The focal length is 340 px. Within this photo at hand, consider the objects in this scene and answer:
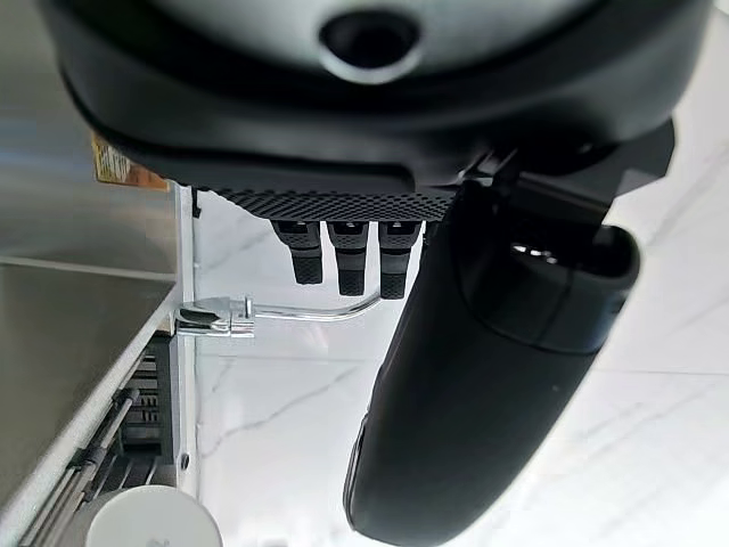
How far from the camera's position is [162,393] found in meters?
0.449

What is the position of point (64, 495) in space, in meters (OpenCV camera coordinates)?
(-0.193, 0.128, 0.207)

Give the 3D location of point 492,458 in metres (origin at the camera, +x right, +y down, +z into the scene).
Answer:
(0.023, 0.036, 0.072)

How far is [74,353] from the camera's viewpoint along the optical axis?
26.7 cm

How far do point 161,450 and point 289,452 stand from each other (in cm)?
24.6

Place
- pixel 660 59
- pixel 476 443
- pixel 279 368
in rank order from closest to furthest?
pixel 660 59 < pixel 476 443 < pixel 279 368

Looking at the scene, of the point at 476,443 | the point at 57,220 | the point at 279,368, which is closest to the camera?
the point at 476,443

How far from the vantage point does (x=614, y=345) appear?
664 mm

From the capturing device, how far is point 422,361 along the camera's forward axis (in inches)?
2.76

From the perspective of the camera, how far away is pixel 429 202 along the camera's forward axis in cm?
8.4

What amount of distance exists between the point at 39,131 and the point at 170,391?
0.335 meters

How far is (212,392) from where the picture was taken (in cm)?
59.4

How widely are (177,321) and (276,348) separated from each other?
173 millimetres

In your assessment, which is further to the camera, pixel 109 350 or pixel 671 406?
pixel 671 406

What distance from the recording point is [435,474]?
0.076 metres

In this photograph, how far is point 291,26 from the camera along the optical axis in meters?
0.046

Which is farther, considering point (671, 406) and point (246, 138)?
point (671, 406)

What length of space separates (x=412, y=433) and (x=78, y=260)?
508 millimetres

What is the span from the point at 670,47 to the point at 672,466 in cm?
109.5

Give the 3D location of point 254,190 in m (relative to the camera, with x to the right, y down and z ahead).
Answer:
(-0.028, -0.021, 0.076)

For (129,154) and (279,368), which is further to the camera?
(279,368)

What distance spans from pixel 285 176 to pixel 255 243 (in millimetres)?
495

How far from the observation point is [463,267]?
0.198ft
